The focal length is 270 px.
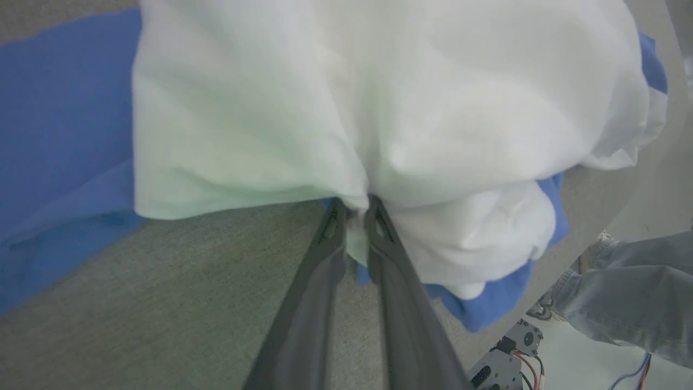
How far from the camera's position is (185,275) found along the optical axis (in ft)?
0.348

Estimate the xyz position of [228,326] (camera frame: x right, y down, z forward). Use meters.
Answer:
(-0.048, 0.058, 0.109)

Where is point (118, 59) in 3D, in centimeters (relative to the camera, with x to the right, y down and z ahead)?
(-8.9, -5.0, 10.2)

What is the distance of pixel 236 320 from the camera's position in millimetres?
111

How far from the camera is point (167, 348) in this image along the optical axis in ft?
0.333

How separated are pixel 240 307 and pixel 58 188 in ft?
0.265

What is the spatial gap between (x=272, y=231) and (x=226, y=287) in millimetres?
29

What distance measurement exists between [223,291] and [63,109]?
0.301ft

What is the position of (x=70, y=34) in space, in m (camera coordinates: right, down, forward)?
(-0.106, -0.058, 0.097)

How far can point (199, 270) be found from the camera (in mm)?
108

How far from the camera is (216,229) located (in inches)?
4.35

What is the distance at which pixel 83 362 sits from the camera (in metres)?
0.091

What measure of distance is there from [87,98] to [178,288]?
8.1cm

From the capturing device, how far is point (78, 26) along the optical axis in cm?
9.8

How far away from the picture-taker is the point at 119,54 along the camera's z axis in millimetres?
103

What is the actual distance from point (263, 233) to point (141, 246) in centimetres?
4.6

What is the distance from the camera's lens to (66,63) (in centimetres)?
9.6

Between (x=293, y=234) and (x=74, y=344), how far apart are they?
0.088m
